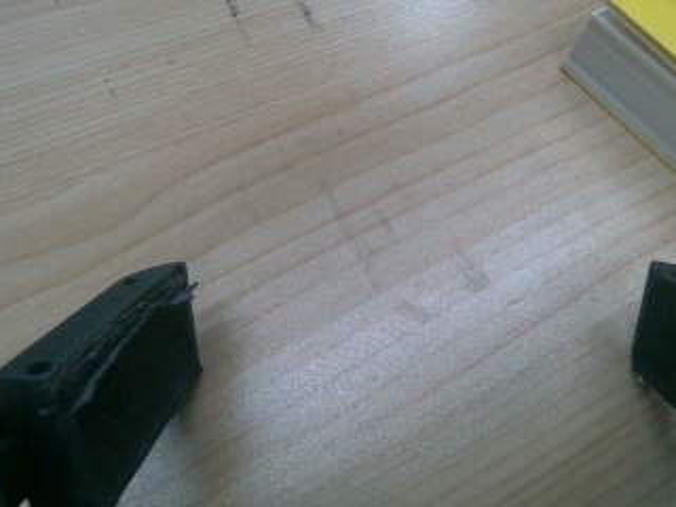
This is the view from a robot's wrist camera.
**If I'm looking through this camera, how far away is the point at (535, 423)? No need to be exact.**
~9 cm.

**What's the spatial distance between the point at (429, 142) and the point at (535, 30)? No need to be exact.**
~6 cm.

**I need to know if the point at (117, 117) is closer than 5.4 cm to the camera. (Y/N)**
N.

